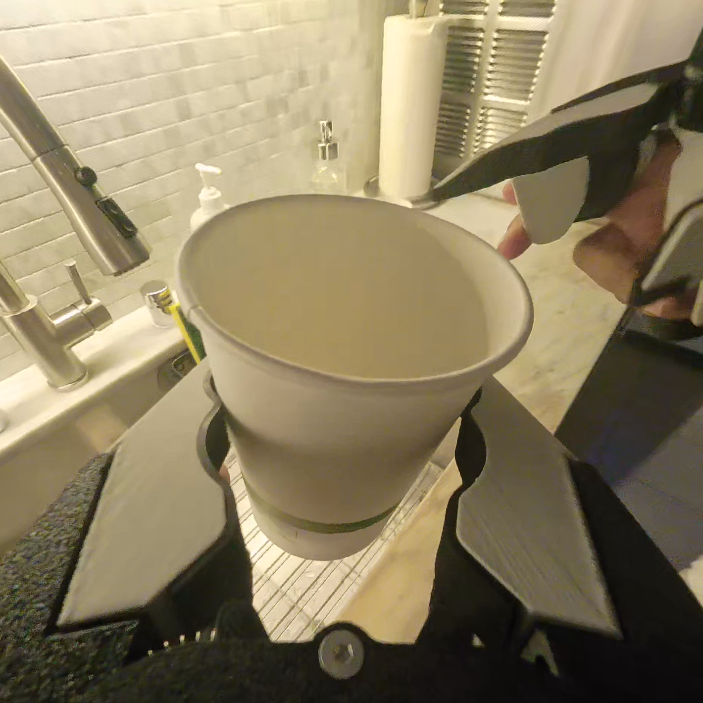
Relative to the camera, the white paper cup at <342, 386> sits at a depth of 0.072 meters.
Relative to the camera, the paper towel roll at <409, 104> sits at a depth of 0.822 meters.
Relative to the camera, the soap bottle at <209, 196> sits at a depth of 0.587 meters.
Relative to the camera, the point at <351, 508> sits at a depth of 0.115 meters.
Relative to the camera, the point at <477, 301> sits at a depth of 0.120 meters.
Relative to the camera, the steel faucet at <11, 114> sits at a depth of 0.273 meters.
